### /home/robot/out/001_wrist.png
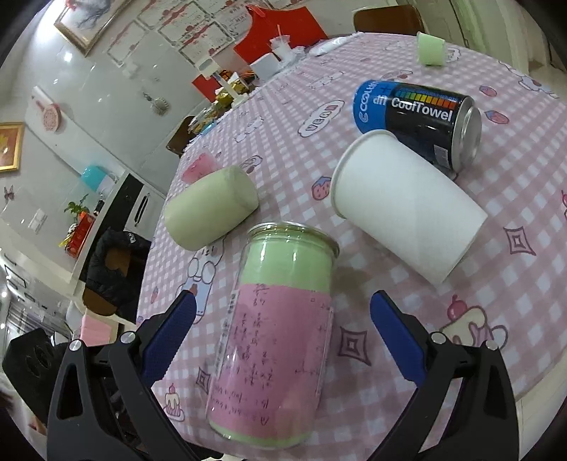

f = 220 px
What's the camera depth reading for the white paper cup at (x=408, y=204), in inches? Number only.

4

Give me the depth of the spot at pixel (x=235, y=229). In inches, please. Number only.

11

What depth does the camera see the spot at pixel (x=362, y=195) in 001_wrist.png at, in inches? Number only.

5

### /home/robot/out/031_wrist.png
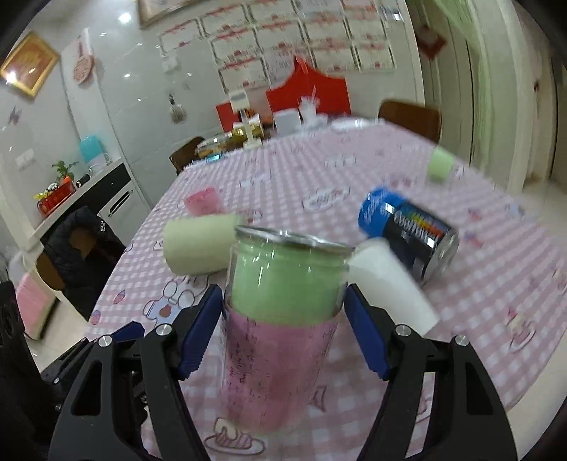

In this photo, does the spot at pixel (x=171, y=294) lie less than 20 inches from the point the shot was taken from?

yes

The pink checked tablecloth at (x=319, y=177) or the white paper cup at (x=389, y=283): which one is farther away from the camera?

pink checked tablecloth

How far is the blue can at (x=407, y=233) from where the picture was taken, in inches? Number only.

7

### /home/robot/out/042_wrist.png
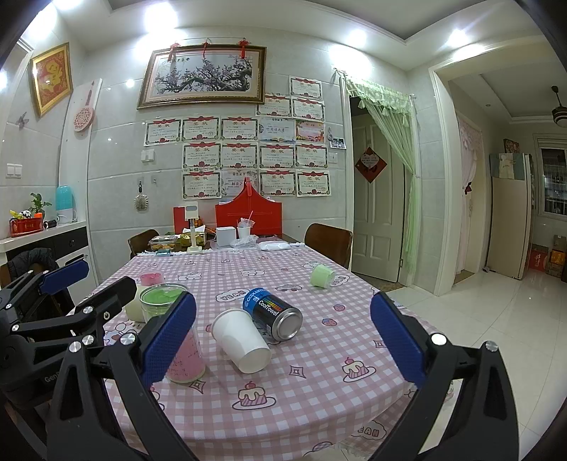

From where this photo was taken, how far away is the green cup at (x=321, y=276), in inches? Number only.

22

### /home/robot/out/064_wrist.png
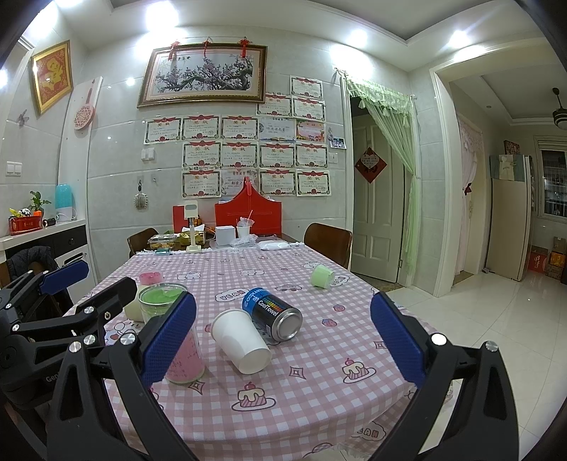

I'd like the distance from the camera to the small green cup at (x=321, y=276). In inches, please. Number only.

22

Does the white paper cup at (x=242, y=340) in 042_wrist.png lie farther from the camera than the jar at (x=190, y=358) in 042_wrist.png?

yes

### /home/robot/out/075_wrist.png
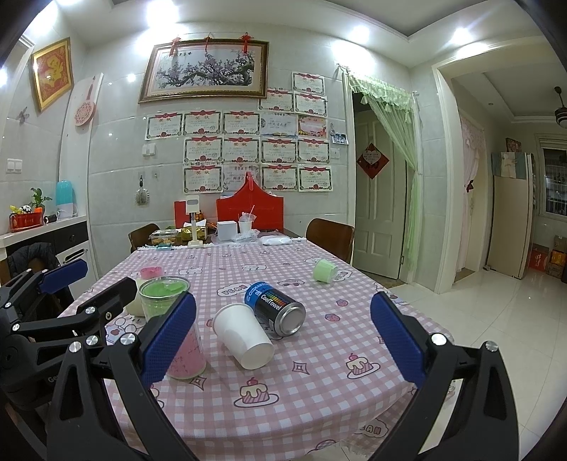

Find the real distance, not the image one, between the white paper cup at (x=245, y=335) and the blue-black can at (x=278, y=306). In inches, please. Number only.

3

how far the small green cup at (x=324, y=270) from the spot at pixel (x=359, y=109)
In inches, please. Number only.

98

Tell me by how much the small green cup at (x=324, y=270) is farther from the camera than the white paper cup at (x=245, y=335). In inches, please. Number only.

11

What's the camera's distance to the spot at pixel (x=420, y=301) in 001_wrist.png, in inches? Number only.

5

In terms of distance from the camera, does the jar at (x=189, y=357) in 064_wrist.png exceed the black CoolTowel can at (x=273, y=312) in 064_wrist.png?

no

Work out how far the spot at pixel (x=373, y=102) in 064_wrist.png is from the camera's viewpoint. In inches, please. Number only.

64

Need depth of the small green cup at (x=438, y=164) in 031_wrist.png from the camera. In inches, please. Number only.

12

